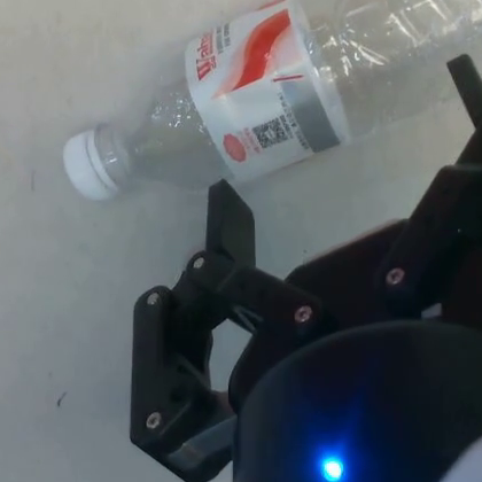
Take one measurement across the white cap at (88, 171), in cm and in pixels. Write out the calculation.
True size ≈ 3.0 cm
Edges: (74, 137), (100, 200)
Apparent size = √((100 − 74)² + (200 − 137)²) = 68 px
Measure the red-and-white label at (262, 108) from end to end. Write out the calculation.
True size ≈ 6.1 cm
Edges: (230, 23), (284, 165)
Apparent size = √((284 − 230)² + (165 − 23)²) = 152 px
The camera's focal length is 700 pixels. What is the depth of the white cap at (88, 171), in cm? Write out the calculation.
Distance = focal length × true size / apparent size = 700 × 3.0 / 68 = 30.9 cm
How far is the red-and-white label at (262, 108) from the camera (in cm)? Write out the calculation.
Distance = focal length × true size / apparent size = 700 × 6.1 / 152 = 28.1 cm
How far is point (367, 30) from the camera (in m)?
0.26
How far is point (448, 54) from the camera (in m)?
0.26
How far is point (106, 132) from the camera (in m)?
0.31
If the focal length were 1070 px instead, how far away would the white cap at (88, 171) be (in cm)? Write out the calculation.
Distance = focal length × true size / apparent size = 1070 × 3.0 / 68 = 47.2 cm
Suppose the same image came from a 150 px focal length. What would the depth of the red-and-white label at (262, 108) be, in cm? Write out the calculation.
Distance = focal length × true size / apparent size = 150 × 6.1 / 152 = 6.0 cm
